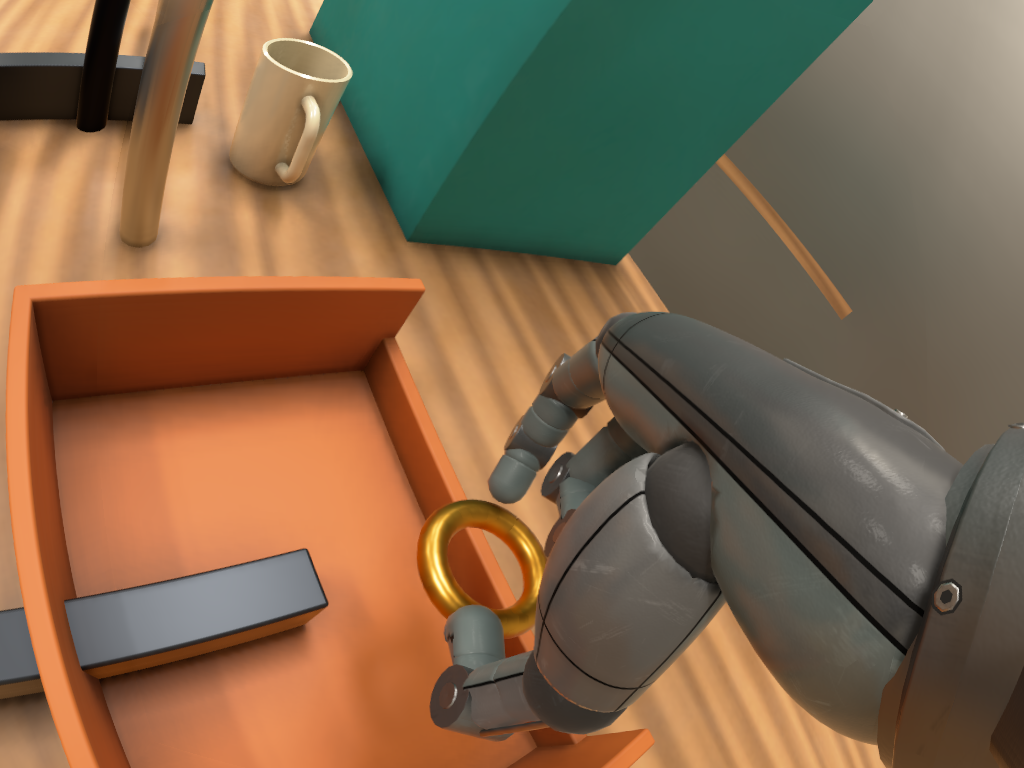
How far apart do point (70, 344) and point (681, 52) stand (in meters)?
0.488

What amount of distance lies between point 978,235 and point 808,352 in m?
0.521

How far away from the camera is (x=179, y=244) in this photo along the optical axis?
0.319m

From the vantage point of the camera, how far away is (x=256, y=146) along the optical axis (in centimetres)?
36.8

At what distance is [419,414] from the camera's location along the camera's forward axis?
0.994 ft

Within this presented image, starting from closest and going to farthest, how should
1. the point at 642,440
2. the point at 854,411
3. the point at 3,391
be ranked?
the point at 854,411 < the point at 642,440 < the point at 3,391

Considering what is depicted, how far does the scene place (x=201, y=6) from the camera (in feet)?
0.623

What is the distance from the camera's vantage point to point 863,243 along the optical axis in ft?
3.348

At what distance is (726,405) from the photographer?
85mm

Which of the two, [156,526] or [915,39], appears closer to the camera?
[156,526]

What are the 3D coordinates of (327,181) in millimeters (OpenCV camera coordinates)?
(-173, -190, 451)

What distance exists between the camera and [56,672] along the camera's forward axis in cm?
10.0

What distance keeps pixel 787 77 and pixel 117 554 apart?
0.701 meters

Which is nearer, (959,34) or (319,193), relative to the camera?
(319,193)

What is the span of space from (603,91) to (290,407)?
13.79 inches

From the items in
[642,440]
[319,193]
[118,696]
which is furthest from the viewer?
[319,193]

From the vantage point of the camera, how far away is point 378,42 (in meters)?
0.483

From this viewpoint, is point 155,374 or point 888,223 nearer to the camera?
point 155,374

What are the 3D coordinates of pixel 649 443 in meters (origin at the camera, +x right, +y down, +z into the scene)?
(0.028, 0.012, 0.106)

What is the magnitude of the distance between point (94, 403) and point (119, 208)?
175 mm

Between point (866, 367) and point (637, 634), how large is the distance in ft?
4.140

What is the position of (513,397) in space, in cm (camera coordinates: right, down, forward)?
(0.1, 1.1, 42.6)

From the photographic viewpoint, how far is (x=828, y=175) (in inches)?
41.57
